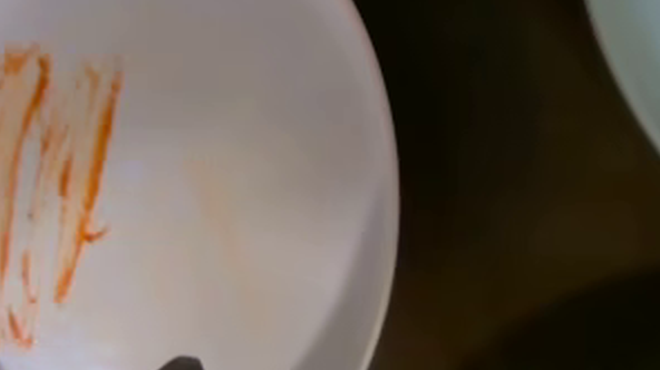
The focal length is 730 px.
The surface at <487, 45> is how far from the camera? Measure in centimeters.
17.3 centimeters.
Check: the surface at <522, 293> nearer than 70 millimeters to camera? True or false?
False.
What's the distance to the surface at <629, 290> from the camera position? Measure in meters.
0.160 meters.
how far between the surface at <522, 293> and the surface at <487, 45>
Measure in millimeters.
60 millimeters.
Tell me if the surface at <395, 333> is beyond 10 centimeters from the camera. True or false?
True.
